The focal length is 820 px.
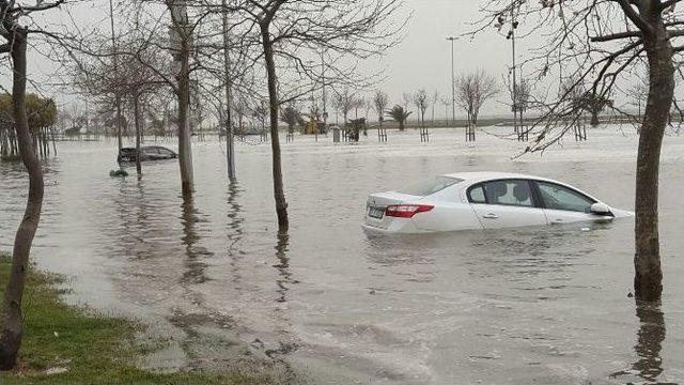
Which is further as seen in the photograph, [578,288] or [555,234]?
[555,234]

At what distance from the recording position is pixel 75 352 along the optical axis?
6562mm

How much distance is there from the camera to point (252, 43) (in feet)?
49.1

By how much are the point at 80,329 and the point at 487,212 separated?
7152mm

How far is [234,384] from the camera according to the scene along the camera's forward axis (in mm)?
5742

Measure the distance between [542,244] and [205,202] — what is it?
12135 millimetres

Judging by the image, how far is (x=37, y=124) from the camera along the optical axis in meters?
49.5

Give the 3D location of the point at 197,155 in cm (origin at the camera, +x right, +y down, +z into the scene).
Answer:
(-1051, -268, 5922)

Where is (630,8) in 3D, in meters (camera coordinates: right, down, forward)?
(2.42, -1.55, 6.85)

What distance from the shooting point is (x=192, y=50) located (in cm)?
1941

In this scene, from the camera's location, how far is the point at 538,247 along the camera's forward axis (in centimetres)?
1194

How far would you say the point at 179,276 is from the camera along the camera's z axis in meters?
10.8

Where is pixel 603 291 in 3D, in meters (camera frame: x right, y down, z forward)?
(2.96, 1.12, 9.23)

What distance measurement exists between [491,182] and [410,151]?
3736 centimetres

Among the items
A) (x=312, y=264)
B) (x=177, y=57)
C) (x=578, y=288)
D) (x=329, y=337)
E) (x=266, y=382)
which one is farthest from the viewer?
(x=177, y=57)

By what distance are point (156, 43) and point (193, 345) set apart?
1681 centimetres

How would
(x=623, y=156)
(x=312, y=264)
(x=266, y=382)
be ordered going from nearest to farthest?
(x=266, y=382) → (x=312, y=264) → (x=623, y=156)

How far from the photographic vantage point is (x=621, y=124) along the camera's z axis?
8711 mm

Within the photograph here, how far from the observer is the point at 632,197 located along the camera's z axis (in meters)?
20.2

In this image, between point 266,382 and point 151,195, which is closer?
point 266,382

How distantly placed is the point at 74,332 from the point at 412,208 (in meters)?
6.40

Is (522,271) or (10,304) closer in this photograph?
(10,304)

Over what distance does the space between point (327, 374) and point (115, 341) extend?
1.99 m
